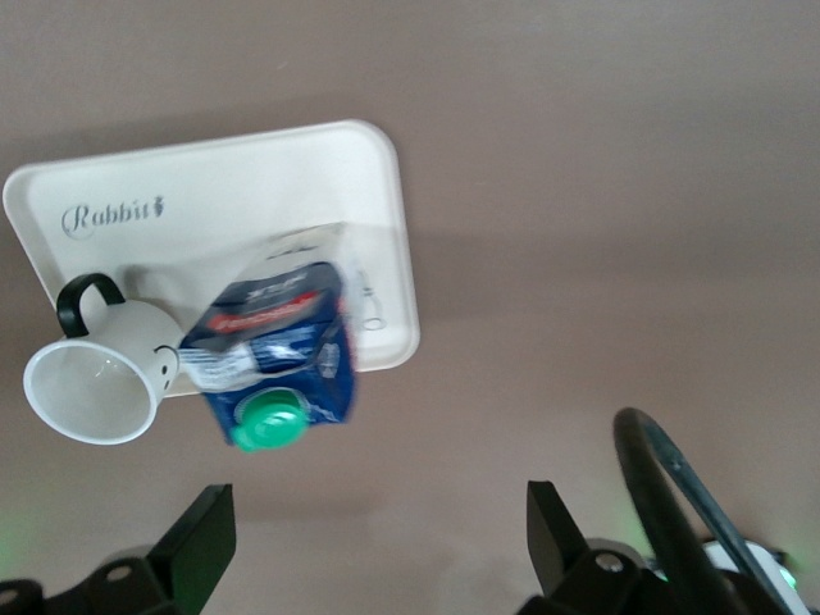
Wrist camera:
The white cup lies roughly 37.1cm from the fingertips.
